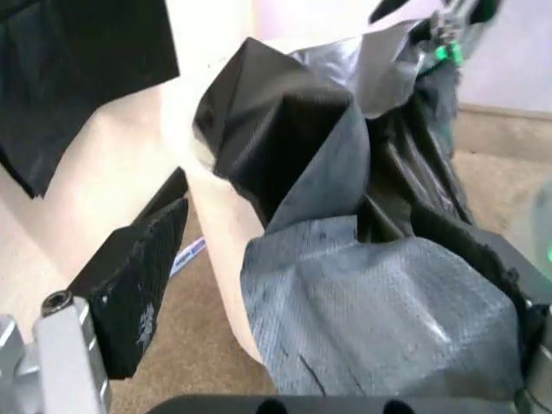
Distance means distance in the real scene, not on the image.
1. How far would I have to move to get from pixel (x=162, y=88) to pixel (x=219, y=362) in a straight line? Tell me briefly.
They're about 359 millimeters apart.
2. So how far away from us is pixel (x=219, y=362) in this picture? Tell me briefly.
Maybe 445 millimeters.
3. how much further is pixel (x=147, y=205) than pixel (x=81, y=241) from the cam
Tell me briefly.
Pixel (x=147, y=205) sits 107 millimeters further back.
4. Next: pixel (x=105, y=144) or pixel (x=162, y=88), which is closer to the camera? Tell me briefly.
The closer one is pixel (x=105, y=144).
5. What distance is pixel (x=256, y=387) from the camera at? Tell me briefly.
About 418 millimeters from the camera.
